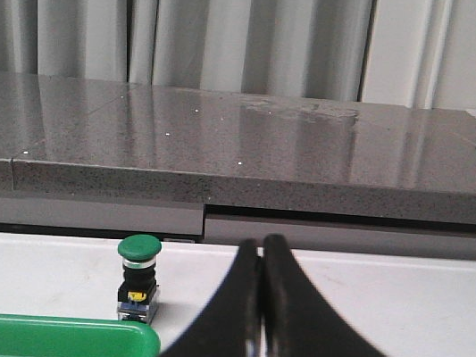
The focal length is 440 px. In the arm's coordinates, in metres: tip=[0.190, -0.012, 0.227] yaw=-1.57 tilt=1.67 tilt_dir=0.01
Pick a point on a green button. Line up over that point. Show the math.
Green button: at (138, 247)
Going straight down, the gripper lands: below the image
Error right in the image ≈ -0.102 m
Error up in the image ≈ 0.256 m
Image right, in the arm's axes = (cos(yaw), sin(yaw)) = (cos(-1.57), sin(-1.57)) = (0.001, -1.000)
Image up, in the arm's axes = (-sin(yaw), cos(yaw)) = (1.000, 0.001)
Move = error right × image right + error up × image up = -0.102 × (0.001, -1.000) + 0.256 × (1.000, 0.001) = (0.256, 0.102) m
Goal = tip + move = (0.190, -0.012) + (0.256, 0.102) = (0.446, 0.090) m
Length of the move = √(0.256² + 0.102²) = 0.276 m
Lined up to begin with (within 0.02 m)? 0.276 ≥ 0.02, so no
